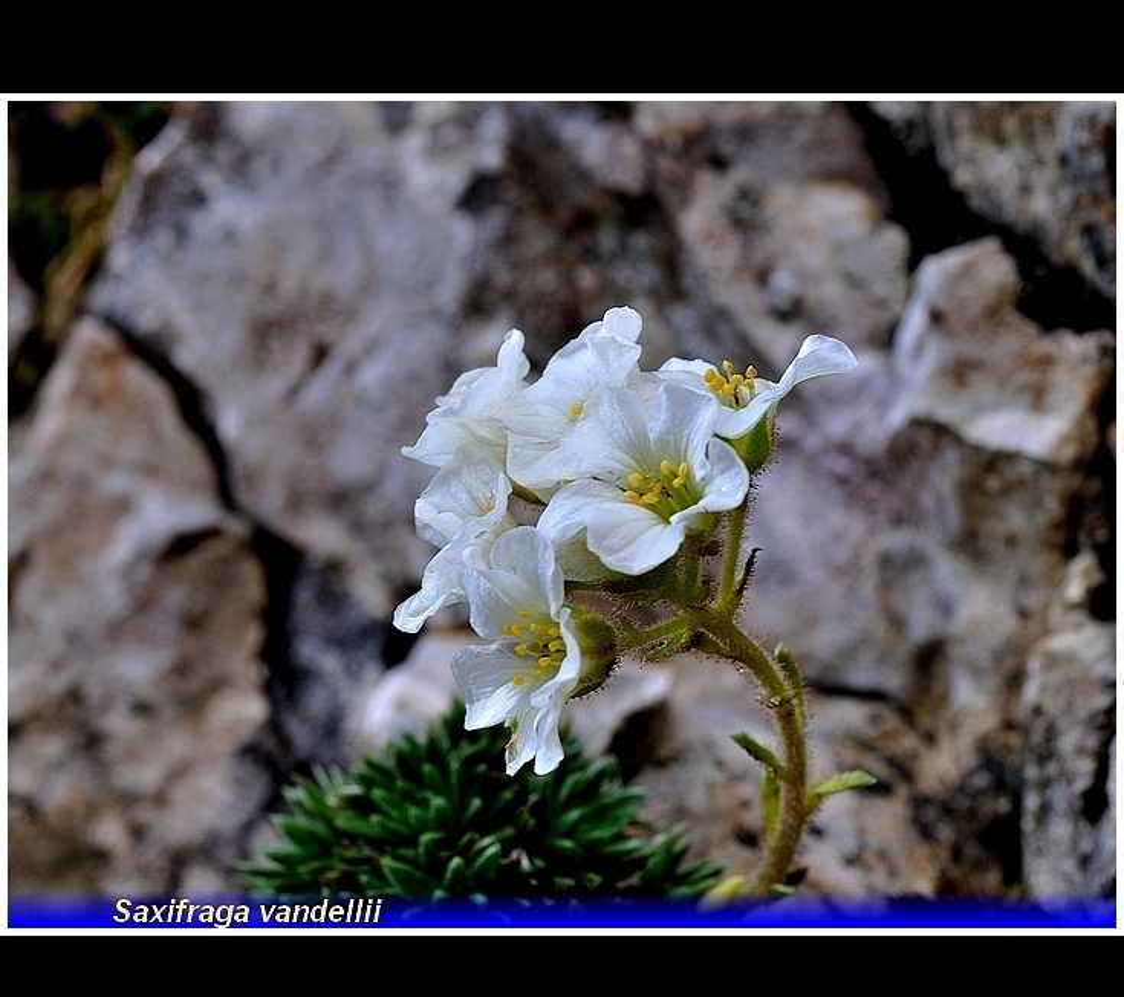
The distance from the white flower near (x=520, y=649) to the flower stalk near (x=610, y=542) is 1.3 cm.
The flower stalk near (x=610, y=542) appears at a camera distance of 13.3 cm.
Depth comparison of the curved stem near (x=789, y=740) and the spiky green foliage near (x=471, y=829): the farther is the spiky green foliage.
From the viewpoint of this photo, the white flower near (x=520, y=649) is 14.0 cm away.
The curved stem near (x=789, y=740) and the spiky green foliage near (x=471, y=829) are 4.1 cm apart.
